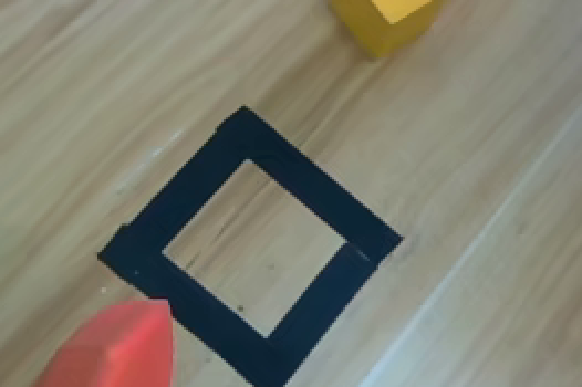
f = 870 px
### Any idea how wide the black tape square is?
0.101 metres

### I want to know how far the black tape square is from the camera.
0.423 metres

